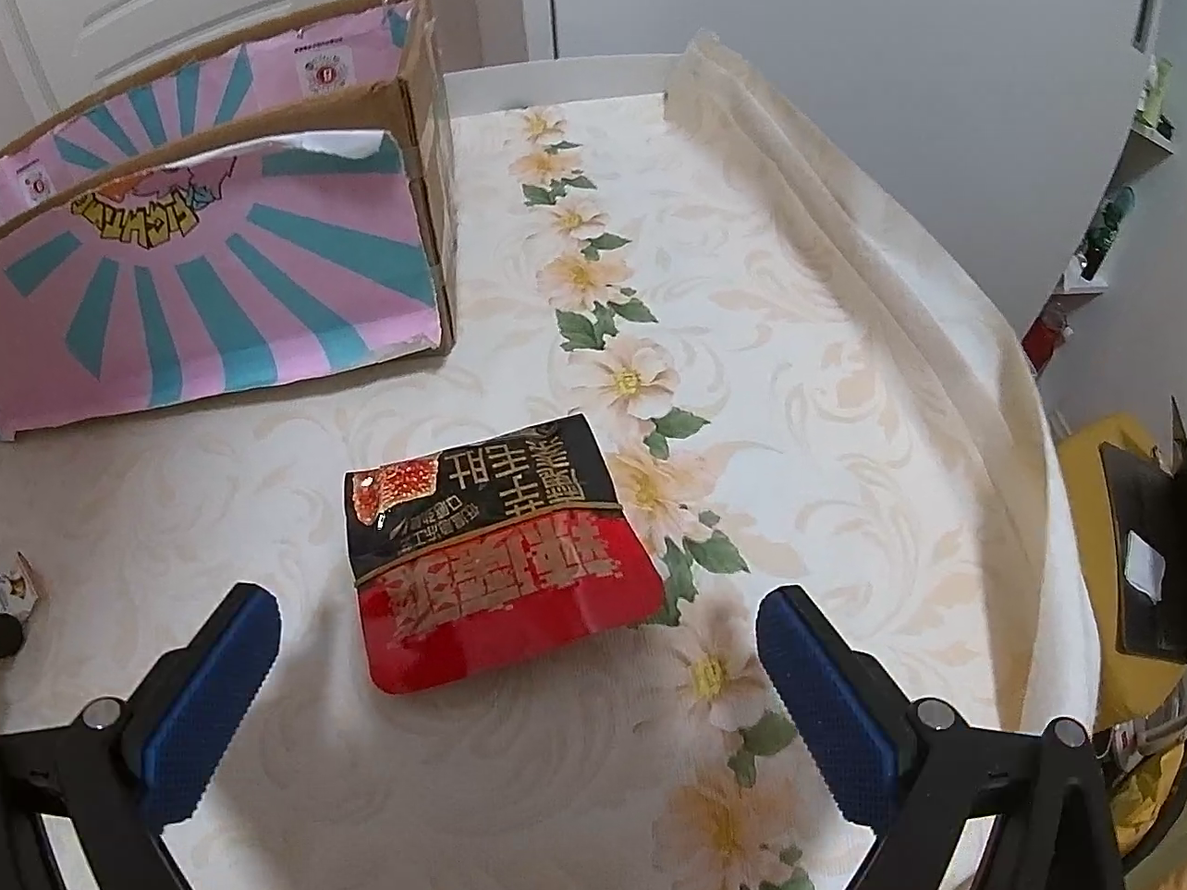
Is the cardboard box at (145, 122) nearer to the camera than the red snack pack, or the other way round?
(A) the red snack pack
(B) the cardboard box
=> (A) the red snack pack
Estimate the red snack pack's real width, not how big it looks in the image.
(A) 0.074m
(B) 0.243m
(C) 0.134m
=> (A) 0.074m
